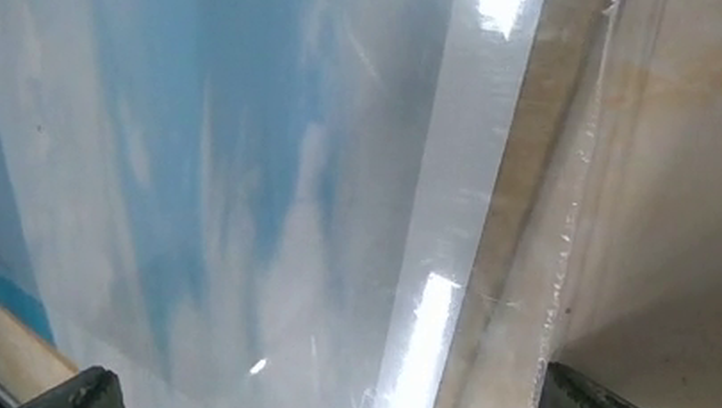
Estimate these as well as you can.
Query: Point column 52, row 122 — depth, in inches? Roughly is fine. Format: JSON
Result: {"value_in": 8}
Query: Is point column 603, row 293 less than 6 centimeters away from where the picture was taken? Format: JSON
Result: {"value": false}
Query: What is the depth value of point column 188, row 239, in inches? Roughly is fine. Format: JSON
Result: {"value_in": 8}
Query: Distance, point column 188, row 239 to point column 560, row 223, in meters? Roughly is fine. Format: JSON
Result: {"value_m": 0.10}
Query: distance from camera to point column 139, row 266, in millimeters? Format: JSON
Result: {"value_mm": 216}
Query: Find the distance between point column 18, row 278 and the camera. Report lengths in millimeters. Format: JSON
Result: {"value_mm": 270}
